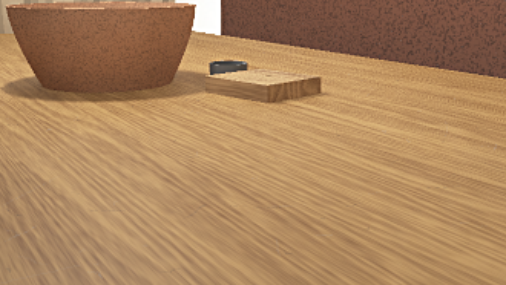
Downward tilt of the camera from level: 14°
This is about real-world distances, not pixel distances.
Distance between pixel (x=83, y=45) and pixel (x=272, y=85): 8.7 inches
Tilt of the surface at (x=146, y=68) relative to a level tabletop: 66°
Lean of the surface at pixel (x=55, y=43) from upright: 18°
